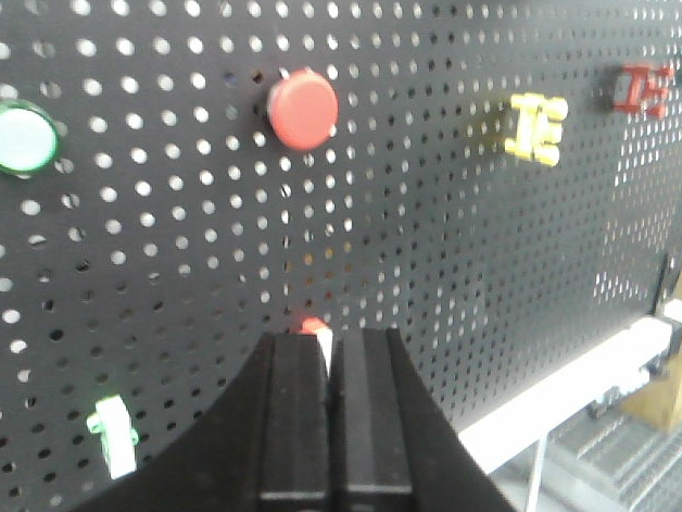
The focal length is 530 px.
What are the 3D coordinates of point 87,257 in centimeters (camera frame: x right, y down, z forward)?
(-11.9, 0.0, 25.0)

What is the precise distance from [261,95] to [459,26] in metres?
0.153

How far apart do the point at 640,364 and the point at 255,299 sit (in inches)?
22.09

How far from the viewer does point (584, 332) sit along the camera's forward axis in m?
0.621

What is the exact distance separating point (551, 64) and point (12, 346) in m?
0.409

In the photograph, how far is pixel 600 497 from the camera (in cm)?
133.8

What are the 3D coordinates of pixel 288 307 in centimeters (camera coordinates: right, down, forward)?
(-3.3, 3.2, 33.4)

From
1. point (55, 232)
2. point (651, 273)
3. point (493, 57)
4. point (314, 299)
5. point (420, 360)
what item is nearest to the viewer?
point (55, 232)

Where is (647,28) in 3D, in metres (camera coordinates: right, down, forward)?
(0.282, -0.209, 0.491)

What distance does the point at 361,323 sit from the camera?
0.385 metres

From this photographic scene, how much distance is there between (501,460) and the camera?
527mm

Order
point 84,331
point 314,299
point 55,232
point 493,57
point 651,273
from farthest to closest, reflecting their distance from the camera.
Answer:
point 651,273 > point 493,57 > point 314,299 > point 84,331 > point 55,232

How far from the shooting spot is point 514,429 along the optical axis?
21.66 inches

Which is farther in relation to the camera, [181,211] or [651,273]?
[651,273]

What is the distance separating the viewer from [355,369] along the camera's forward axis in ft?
0.314

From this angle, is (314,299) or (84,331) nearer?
(84,331)

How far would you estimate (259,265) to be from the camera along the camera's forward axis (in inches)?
12.20

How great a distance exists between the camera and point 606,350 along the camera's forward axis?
2.185ft

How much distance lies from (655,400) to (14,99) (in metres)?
1.581

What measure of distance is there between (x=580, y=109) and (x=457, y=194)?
158mm

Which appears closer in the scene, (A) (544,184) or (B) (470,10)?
(B) (470,10)

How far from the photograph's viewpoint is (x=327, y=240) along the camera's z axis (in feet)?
1.101

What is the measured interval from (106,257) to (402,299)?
0.215m
